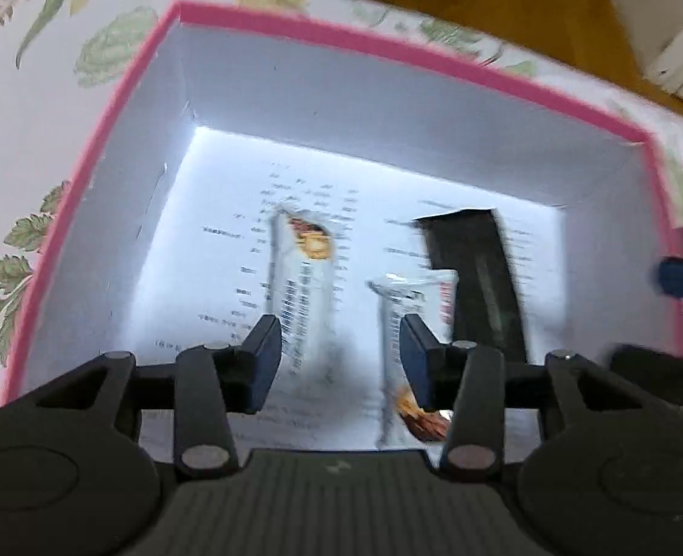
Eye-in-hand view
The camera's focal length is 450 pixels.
Input: Of the two, the spot at pixel (182, 264) and the spot at pixel (675, 58), which is closest to the camera?
Options: the spot at pixel (675, 58) | the spot at pixel (182, 264)
Output: the spot at pixel (182, 264)
Input: Find out if the spot at pixel (172, 120) is farther than 20 in from the camera
Options: No | Yes
Output: No
Input: What depth would a depth sensor at the camera report for the spot at pixel (601, 117)?
Options: 16.5 in | 8.5 in
Output: 8.5 in
Input: Based on this photo, what's the distance between the spot at pixel (169, 217) and the spot at pixel (172, 120)?
Options: 2.3 in | 3.3 in
Output: 2.3 in
